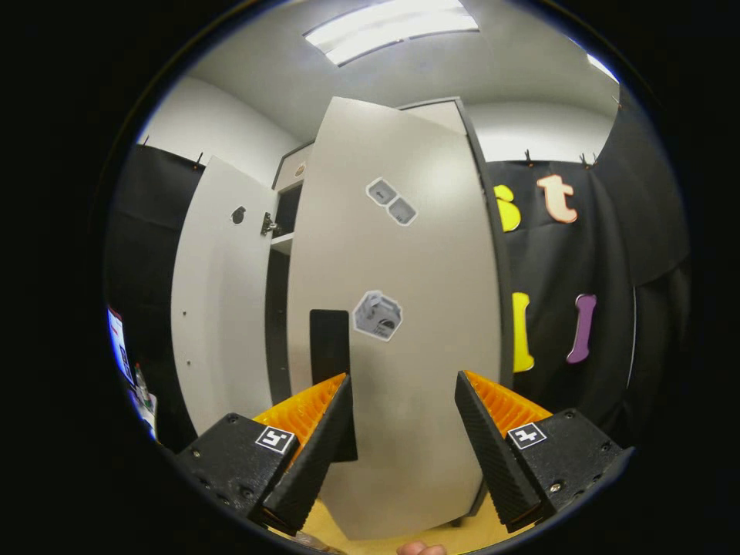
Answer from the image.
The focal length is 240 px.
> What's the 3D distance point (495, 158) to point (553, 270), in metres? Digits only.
0.667
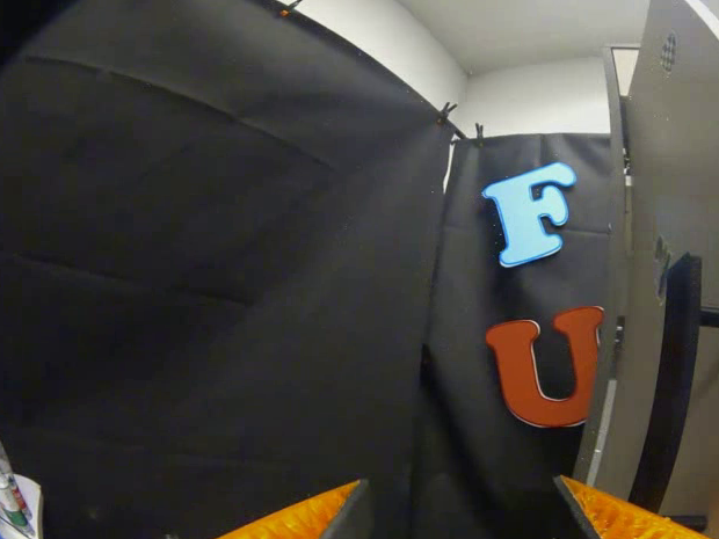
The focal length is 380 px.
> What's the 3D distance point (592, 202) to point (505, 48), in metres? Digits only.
1.719
